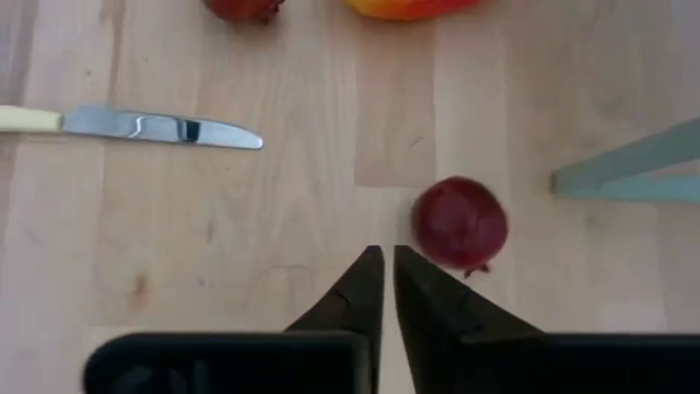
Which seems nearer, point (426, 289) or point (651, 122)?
point (426, 289)

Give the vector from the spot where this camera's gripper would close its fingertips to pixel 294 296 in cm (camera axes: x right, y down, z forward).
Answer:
(-4.3, 3.7, 8.9)

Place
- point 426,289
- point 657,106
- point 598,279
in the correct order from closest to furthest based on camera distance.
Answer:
point 426,289 < point 598,279 < point 657,106

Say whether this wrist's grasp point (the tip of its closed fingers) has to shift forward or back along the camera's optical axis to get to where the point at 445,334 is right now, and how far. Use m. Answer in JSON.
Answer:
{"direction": "back", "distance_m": 0.048}

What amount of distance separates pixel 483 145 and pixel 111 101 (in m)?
0.227

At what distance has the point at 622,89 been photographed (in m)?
0.236

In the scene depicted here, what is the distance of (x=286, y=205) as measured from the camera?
205 millimetres

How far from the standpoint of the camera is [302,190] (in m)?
0.208

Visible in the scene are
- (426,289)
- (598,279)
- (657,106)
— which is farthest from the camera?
(657,106)

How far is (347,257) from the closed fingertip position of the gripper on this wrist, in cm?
9.7

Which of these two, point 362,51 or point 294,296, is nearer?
point 294,296

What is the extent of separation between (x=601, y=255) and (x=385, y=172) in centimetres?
14.5

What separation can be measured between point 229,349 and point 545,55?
27.0 centimetres

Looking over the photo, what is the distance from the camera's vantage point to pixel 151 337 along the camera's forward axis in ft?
0.112

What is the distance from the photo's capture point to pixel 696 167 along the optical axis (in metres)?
0.232

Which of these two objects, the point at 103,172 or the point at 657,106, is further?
the point at 657,106

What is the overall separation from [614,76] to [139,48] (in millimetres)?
309

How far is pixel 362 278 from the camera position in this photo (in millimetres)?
79

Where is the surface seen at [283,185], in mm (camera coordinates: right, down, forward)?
(-40, -7, 207)

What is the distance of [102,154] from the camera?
0.657 feet

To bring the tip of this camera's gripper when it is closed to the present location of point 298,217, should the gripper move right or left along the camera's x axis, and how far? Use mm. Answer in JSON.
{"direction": "left", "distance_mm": 42}

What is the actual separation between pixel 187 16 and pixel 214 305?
175 mm

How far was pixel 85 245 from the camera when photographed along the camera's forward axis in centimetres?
19.3

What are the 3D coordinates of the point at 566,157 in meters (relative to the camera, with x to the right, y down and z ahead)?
(0.139, -0.026, 0.226)

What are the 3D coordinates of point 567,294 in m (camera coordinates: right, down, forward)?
(0.131, 0.059, 0.212)

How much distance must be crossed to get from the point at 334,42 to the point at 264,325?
0.176 meters

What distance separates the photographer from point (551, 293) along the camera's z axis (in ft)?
0.694
